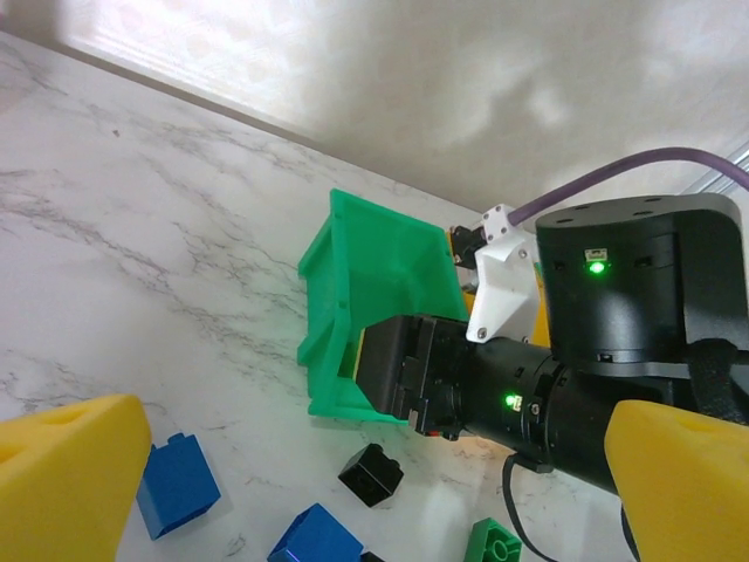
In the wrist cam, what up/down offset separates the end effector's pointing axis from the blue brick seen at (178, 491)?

5.6 inches down

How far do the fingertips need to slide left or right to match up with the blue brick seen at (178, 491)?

4.1 inches left

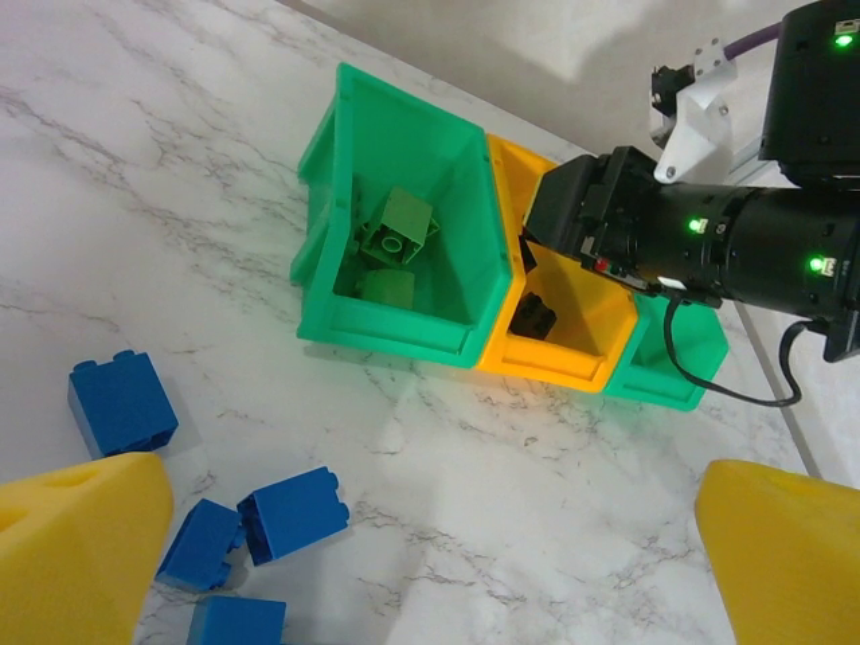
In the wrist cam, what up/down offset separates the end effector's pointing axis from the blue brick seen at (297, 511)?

4.9 inches down

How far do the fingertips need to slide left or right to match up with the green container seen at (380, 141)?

1.6 inches left

